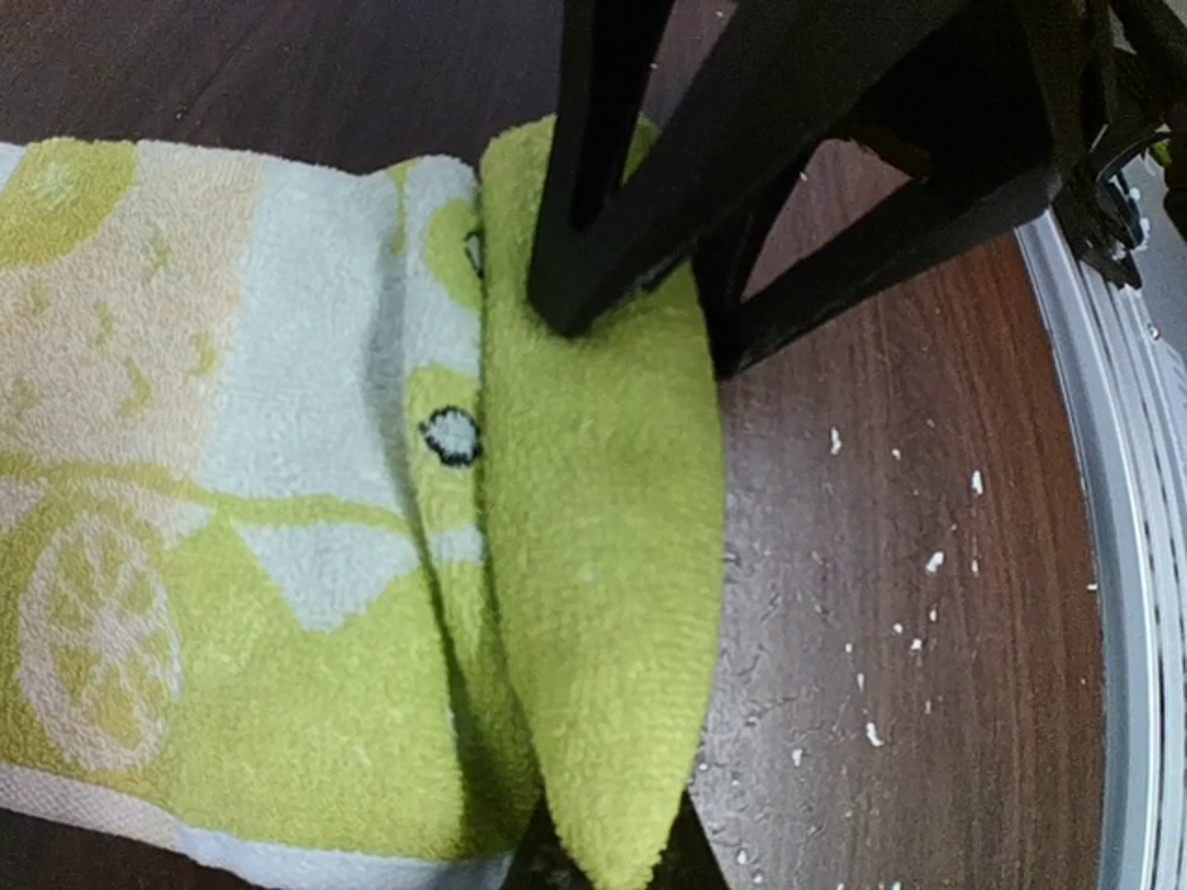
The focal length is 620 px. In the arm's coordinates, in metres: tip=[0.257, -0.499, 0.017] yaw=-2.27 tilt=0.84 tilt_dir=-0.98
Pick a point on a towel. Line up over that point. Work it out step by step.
Towel: at (360, 546)
Where the gripper would land: (600, 780)
Gap right in the image: about -0.042 m
Gap up in the image: about 0.036 m
Image right, in the arm's axes = (cos(yaw), sin(yaw)) = (cos(-2.27), sin(-2.27)) = (-0.644, -0.765)
Image up, in the arm's axes = (-sin(yaw), cos(yaw)) = (0.765, -0.644)
Move = gap right * image right + gap up * image up = -0.042 * (-0.644, -0.765) + 0.036 * (0.765, -0.644) = (0.055, 0.009) m
Target = tip + move = (0.257, -0.499) + (0.055, 0.009) = (0.312, -0.490) m
Length of the move = sqrt(0.055^2 + 0.009^2) = 0.056 m
Lined up before moving (within 0.02 m)? 0.056 >= 0.02, so no
